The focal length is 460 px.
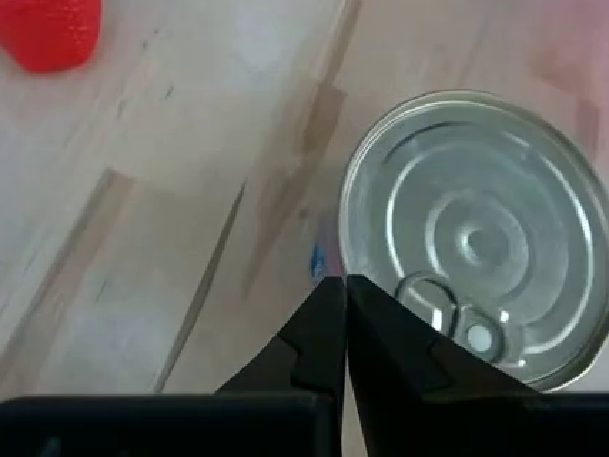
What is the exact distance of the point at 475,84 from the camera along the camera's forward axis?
193mm

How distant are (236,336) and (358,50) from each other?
0.396 feet

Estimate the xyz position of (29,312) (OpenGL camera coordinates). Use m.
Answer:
(-0.081, -0.025, -0.137)

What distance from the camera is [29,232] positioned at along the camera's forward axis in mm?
143

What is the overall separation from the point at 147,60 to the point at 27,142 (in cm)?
4.9

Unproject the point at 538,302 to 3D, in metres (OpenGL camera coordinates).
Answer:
(0.065, -0.020, -0.128)

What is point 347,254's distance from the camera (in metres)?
0.123

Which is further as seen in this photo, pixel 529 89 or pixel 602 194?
pixel 529 89

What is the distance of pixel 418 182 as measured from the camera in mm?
135

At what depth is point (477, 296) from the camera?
0.424 feet

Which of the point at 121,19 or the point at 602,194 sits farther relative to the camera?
the point at 121,19

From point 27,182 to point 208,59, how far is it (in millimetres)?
75

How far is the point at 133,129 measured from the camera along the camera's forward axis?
6.24 inches

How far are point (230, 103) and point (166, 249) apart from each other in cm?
5.8

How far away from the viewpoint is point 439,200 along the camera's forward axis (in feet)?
0.447

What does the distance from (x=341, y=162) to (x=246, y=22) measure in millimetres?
67

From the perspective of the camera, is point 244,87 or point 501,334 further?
point 244,87

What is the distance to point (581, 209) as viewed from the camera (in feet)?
0.441

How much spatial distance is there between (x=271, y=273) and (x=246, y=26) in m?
0.097

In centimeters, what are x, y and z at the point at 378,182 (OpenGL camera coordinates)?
(2.1, 1.3, -13.2)

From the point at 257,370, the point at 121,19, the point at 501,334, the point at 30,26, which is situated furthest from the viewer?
the point at 121,19

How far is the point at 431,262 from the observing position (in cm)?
13.3

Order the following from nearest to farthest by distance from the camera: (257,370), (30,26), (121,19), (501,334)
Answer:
(257,370) < (501,334) < (30,26) < (121,19)
